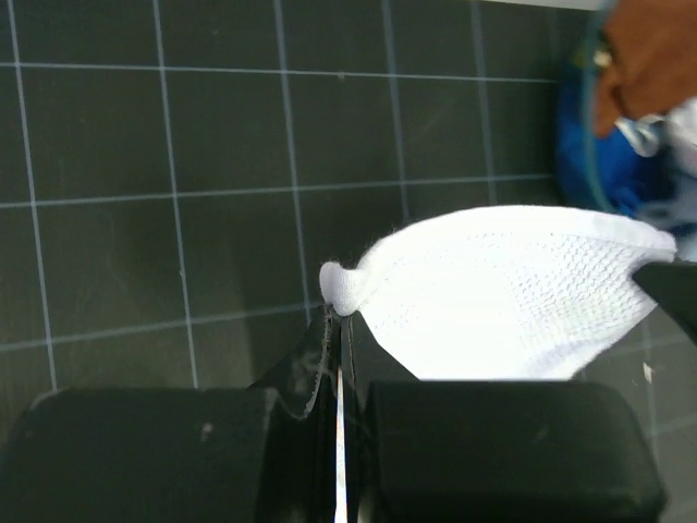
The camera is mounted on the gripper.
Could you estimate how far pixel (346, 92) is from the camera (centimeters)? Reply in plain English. The range from the camera to pixel (346, 92) is 40.9 cm.
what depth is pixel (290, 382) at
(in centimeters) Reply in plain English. Looking through the camera, pixel (290, 382) is about 8.1 cm away.
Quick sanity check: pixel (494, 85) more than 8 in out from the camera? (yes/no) Yes
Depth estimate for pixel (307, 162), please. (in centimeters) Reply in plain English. From the lens, pixel (307, 162) is about 39.7 cm away.
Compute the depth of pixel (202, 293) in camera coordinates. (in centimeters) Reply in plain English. The estimated depth of pixel (202, 293) from the camera is 36.8 cm.
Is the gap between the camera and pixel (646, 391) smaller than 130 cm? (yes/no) Yes
